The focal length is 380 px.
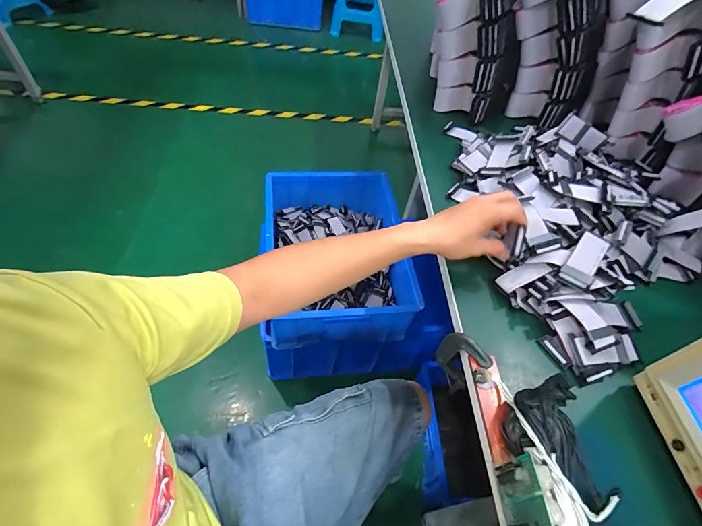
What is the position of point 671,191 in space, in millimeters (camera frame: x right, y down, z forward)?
(588, -132, 718)

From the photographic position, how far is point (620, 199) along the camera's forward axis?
565 mm

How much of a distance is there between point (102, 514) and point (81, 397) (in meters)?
0.069

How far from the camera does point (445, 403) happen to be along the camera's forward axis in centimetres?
116.7

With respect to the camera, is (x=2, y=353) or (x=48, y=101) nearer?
(x=2, y=353)

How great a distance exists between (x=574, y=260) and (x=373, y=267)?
26.3 cm

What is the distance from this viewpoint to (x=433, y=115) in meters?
0.834

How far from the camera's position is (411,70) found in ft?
3.044

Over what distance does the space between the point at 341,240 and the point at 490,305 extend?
0.742 ft

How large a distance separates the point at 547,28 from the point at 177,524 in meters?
0.926

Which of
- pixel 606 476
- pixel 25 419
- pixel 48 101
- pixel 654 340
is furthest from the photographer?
pixel 48 101

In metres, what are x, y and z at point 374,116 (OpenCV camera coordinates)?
(0.137, -0.862, 2.224)

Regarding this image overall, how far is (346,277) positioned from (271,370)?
2.630 feet

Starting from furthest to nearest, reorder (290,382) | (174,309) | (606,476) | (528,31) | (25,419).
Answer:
1. (290,382)
2. (528,31)
3. (606,476)
4. (174,309)
5. (25,419)

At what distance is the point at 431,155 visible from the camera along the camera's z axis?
29.58 inches

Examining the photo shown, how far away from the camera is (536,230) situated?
54.2 cm

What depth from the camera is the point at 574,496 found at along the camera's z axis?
0.366 metres

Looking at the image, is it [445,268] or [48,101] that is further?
[48,101]

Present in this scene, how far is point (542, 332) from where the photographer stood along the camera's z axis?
513mm

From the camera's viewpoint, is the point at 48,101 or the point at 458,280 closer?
the point at 458,280

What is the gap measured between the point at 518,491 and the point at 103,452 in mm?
350

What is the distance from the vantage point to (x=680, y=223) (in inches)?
22.98

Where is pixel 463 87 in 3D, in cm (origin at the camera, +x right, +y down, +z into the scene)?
(23.2, -36.3, 79.0)
